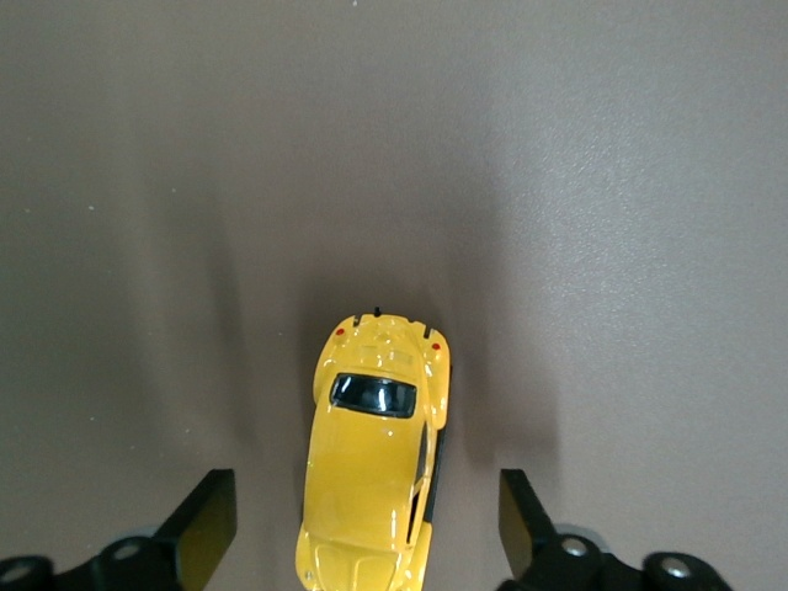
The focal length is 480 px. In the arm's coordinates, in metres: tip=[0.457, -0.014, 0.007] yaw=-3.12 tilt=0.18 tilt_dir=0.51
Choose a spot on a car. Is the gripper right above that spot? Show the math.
Car: at (373, 462)
Spot straight below the gripper: (367, 481)
Offset right in the image ≈ 0.006 m
Offset up in the image ≈ 0.017 m
Image right, in the arm's axes = (cos(yaw), sin(yaw)) = (cos(-3.12), sin(-3.12)) = (-1.000, -0.022)
Image up, in the arm's axes = (-sin(yaw), cos(yaw)) = (0.022, -1.000)
Move = offset right × image right + offset up × image up = 0.006 × (-1.000, -0.022) + 0.017 × (0.022, -1.000) = (-0.006, -0.017) m
Target = tip + move = (0.457, -0.014) + (-0.006, -0.017) = (0.451, -0.031) m
Distance to move = √((-0.006)² + (-0.017)²) = 0.018 m
Lined up (within 0.02 m)? 0.018 < 0.02, so yes
